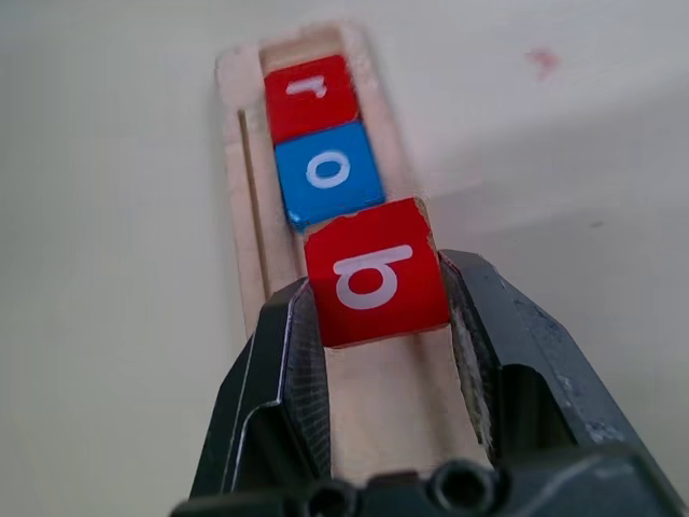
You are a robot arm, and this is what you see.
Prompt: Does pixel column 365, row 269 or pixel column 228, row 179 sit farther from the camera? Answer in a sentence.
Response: Of pixel column 365, row 269 and pixel column 228, row 179, the one farther from the camera is pixel column 228, row 179.

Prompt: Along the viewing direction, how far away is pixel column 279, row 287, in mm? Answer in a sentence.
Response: In camera coordinates, pixel column 279, row 287 has a depth of 131 millimeters.

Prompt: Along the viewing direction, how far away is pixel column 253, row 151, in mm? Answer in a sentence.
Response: In this image, the depth of pixel column 253, row 151 is roughly 148 millimeters.

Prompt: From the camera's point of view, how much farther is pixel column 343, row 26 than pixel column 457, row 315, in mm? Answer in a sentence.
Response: With pixel column 457, row 315 set to zero depth, pixel column 343, row 26 sits at 79 millimeters.

